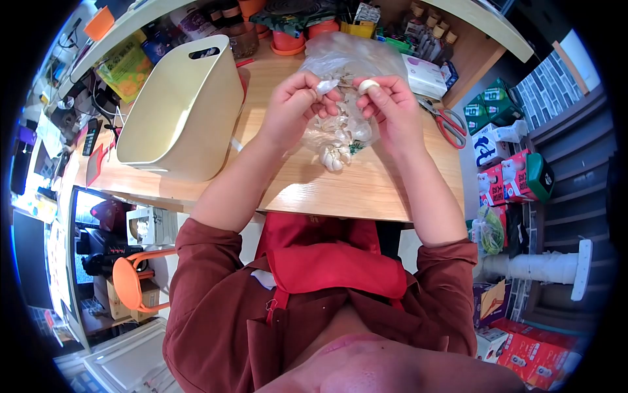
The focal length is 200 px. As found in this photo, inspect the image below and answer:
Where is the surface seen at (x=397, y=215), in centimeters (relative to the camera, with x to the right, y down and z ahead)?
(14.6, 2.6, 33.9)

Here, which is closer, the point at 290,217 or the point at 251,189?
the point at 251,189

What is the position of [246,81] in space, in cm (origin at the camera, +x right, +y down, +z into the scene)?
(-16.0, -27.3, 38.1)

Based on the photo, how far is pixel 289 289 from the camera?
23.7cm

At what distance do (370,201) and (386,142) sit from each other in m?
0.110

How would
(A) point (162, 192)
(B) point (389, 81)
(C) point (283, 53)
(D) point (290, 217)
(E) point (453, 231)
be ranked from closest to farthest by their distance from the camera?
(B) point (389, 81), (E) point (453, 231), (A) point (162, 192), (C) point (283, 53), (D) point (290, 217)

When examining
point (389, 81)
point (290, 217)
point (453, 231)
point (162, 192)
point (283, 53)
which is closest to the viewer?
point (389, 81)

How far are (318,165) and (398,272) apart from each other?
0.231 m

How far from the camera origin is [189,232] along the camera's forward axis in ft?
0.853

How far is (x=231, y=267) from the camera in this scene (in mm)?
254

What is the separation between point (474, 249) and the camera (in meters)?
0.262

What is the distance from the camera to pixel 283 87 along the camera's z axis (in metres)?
0.215

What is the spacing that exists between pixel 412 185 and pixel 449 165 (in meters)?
0.163

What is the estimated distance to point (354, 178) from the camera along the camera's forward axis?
0.349 metres

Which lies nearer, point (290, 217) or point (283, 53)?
point (283, 53)

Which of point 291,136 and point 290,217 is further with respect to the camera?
point 290,217

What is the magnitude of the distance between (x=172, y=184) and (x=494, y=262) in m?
1.668

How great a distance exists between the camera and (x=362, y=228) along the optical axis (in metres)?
0.610

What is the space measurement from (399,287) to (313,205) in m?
0.194

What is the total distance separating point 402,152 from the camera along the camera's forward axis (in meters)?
0.259

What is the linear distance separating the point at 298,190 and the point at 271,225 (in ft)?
0.862

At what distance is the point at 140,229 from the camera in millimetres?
924

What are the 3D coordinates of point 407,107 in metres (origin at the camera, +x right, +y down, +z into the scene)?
(0.120, -0.121, 0.222)
